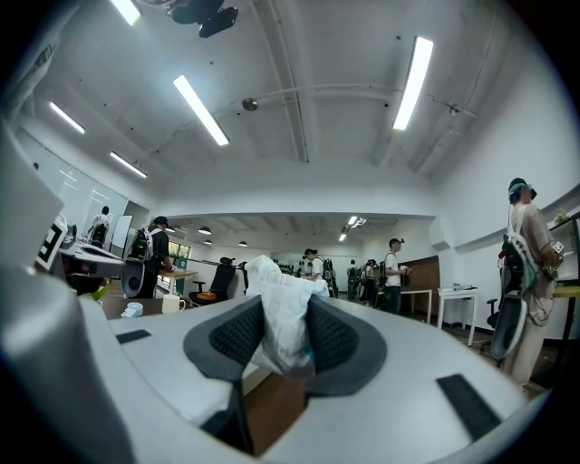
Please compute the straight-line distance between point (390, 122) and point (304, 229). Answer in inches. 178
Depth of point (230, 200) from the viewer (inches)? 118
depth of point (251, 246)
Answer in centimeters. 571
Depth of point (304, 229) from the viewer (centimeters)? 563
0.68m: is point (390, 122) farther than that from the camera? Yes.
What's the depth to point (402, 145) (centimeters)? 192
